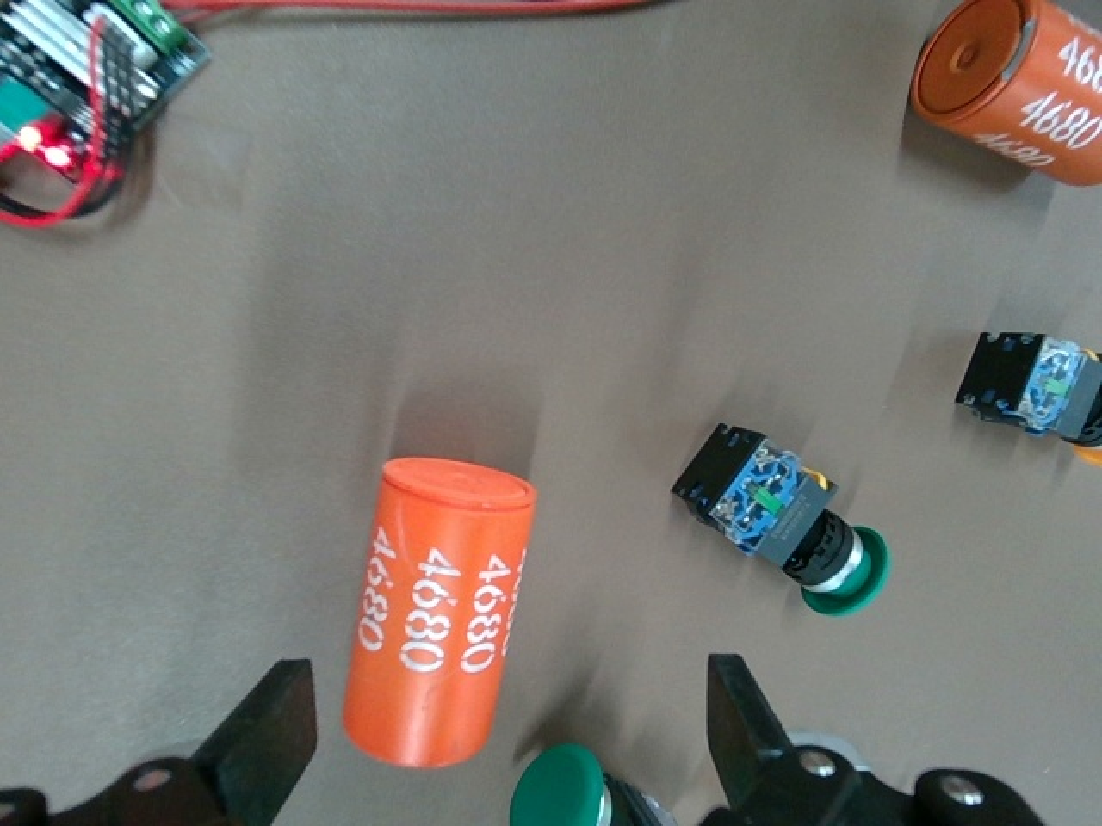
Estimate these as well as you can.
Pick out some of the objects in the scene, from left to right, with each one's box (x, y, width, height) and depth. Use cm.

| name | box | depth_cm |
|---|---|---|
| red cable | [0, 15, 107, 214] | 16.3 |
| orange cylinder | [344, 458, 192, 309] | 18.1 |
| green push button switch | [510, 743, 101, 83] | 22.6 |
| green push button switch | [802, 527, 90, 89] | 24.8 |
| orange cylinder | [911, 0, 191, 186] | 21.8 |

